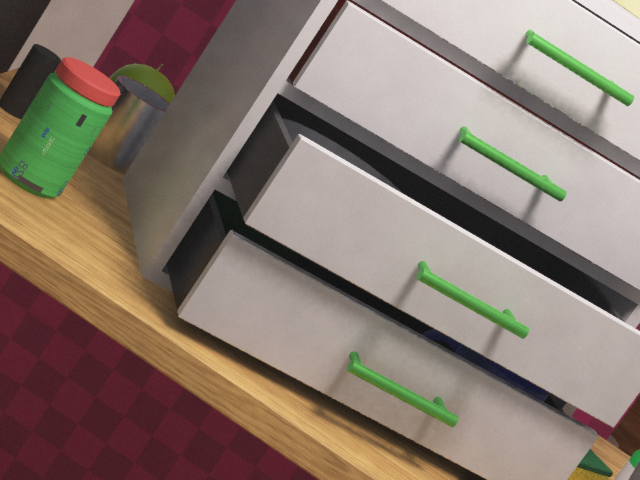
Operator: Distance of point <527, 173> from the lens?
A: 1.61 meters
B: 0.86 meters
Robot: A
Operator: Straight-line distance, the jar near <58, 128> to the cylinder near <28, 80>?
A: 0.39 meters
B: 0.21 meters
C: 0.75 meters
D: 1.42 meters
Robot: B
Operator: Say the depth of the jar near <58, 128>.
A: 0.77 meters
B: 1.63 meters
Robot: B
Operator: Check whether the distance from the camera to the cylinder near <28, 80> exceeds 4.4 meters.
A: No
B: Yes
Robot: A
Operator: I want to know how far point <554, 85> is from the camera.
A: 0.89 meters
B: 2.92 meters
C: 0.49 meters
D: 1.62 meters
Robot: D
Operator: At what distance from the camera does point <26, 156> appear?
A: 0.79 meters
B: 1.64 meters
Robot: B
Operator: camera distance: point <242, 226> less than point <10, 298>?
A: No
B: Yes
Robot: B
